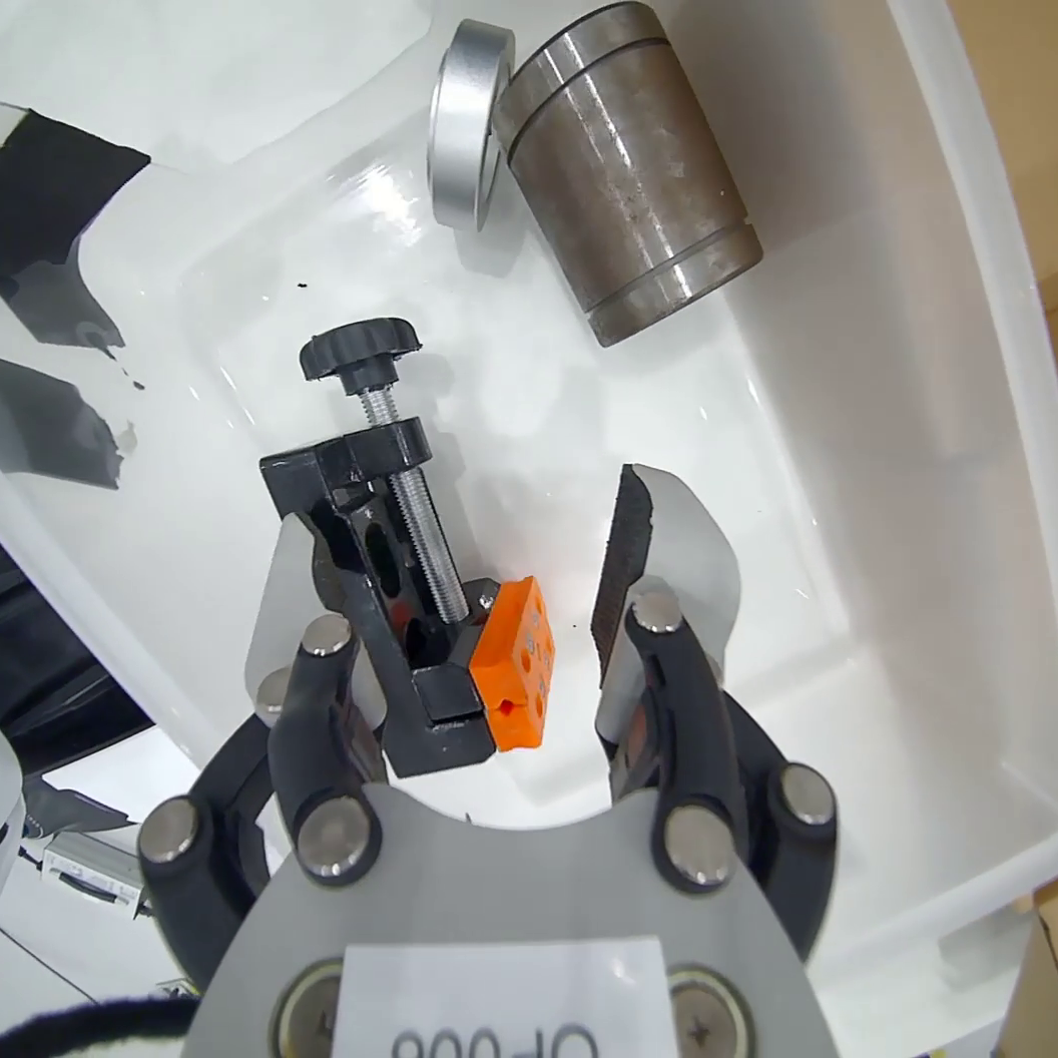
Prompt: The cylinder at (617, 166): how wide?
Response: 48 mm

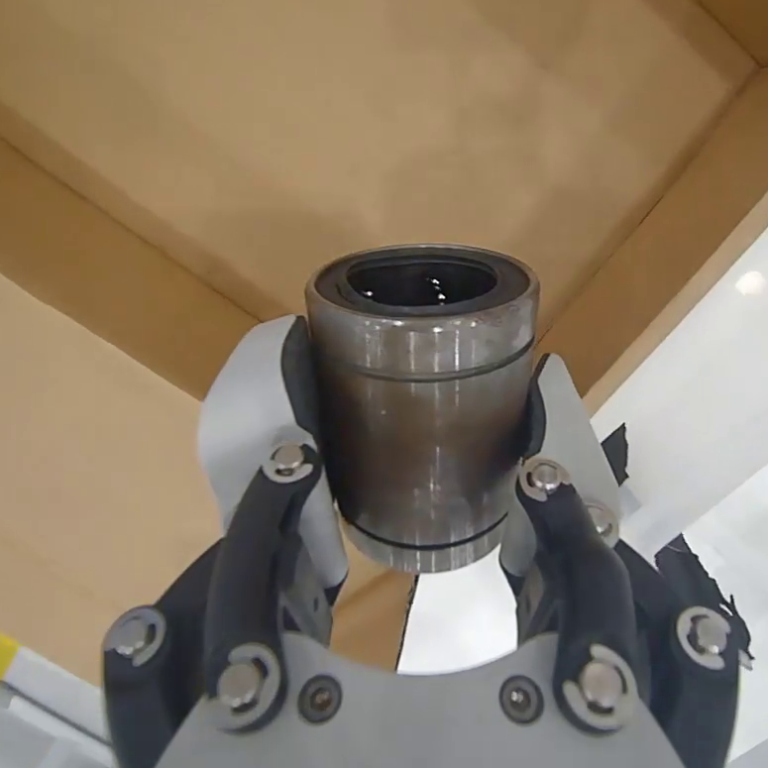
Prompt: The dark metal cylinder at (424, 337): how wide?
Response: 44 mm

